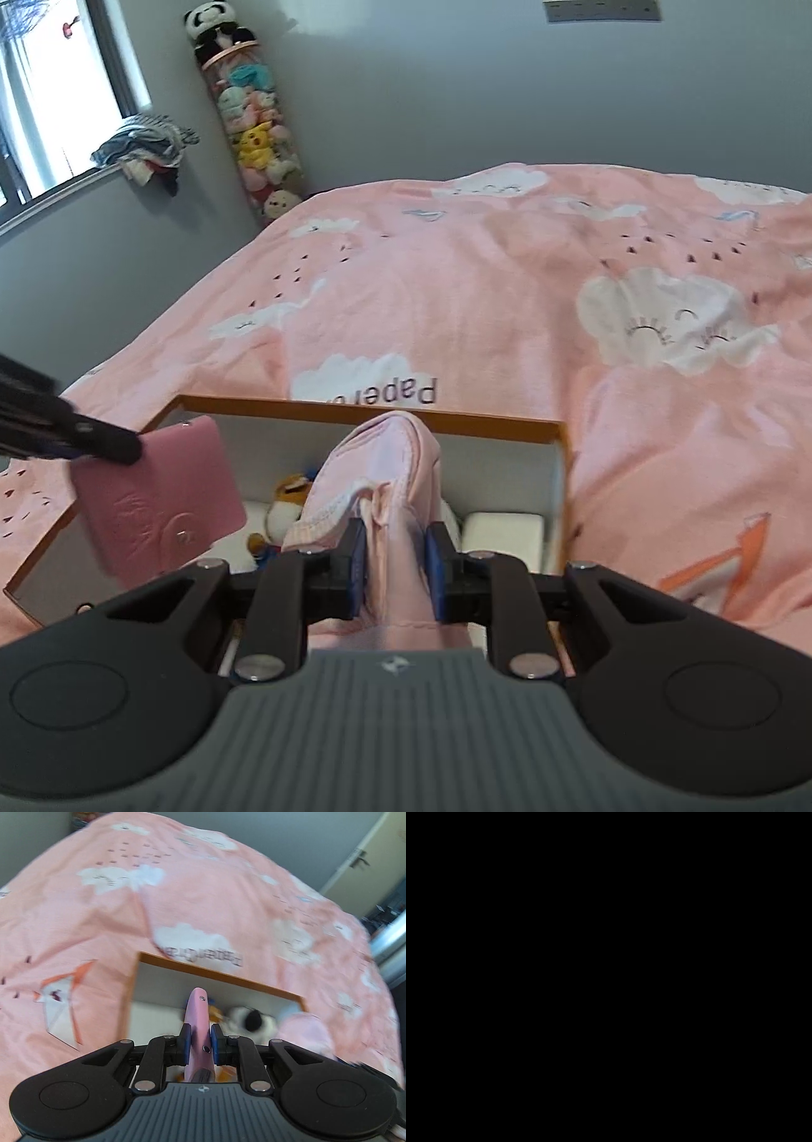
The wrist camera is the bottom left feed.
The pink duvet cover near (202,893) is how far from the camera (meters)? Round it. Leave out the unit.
0.38
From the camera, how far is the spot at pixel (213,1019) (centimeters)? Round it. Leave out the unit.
28
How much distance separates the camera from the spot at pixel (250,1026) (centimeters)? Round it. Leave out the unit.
27
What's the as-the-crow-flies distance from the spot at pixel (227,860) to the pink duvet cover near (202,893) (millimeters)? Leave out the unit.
380
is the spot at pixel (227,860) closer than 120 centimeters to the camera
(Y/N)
Y
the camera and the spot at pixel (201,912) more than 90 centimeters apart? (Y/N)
N
